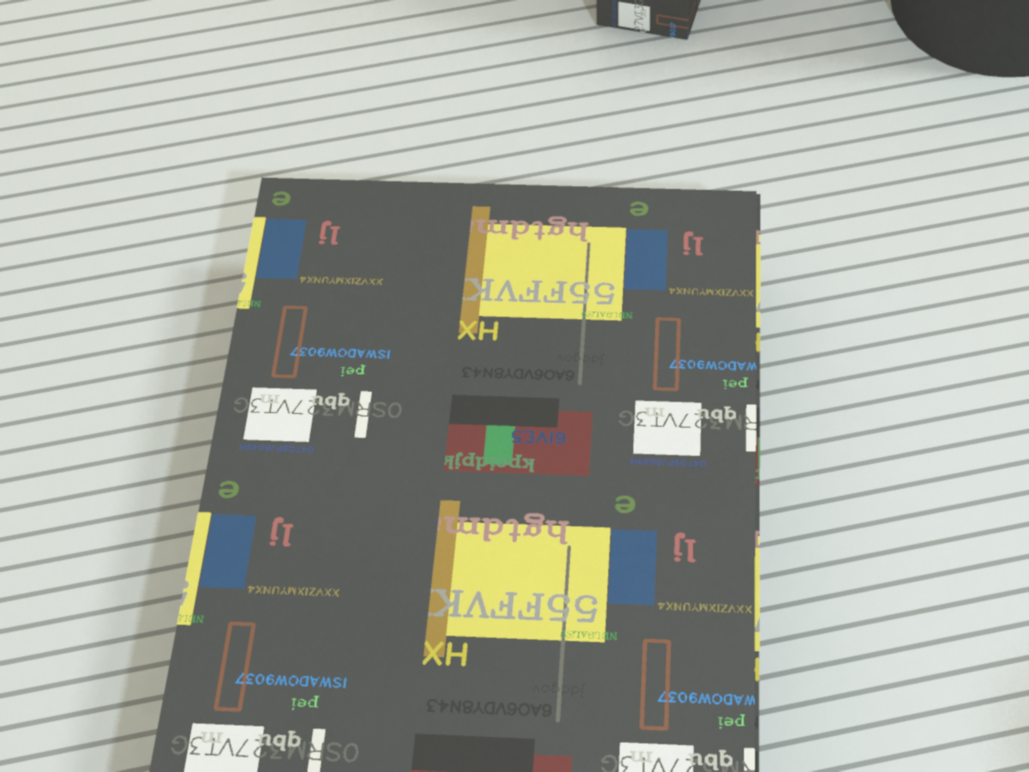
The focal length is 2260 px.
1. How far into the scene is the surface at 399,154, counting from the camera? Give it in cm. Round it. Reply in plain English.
The surface at 399,154 sits about 60 centimeters away.
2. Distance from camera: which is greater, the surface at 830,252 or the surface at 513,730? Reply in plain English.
The surface at 830,252, I'd say.
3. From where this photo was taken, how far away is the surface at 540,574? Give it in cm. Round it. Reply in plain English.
It's 48 centimeters away.
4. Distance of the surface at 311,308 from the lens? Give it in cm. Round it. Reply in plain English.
Its depth is about 52 centimeters.
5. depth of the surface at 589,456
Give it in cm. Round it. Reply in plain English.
The depth is 49 centimeters.
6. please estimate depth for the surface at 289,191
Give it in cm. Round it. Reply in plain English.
Close to 55 centimeters.
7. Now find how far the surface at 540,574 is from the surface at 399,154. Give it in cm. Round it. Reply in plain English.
Roughly 16 centimeters.
